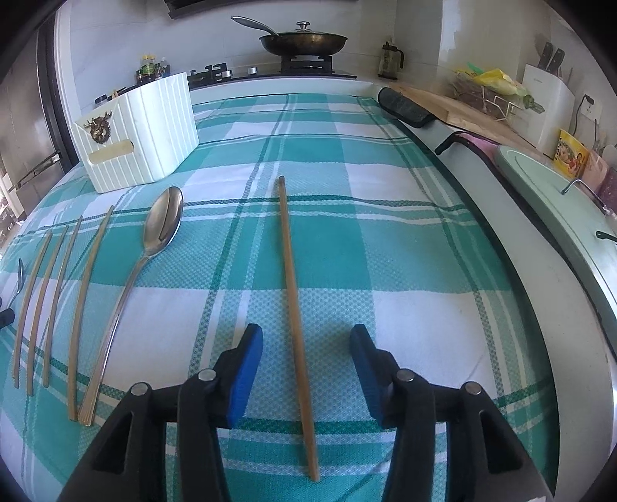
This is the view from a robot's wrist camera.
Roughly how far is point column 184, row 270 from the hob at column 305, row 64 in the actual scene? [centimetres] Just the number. 84.0
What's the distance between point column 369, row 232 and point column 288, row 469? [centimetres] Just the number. 16.0
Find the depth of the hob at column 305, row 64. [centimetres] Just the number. 59.9
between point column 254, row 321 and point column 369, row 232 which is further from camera point column 369, row 232
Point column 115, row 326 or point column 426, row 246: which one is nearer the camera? point column 115, row 326
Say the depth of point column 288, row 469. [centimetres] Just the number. 7.8
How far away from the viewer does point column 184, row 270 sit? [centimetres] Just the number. 15.1
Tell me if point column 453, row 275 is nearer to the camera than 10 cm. No
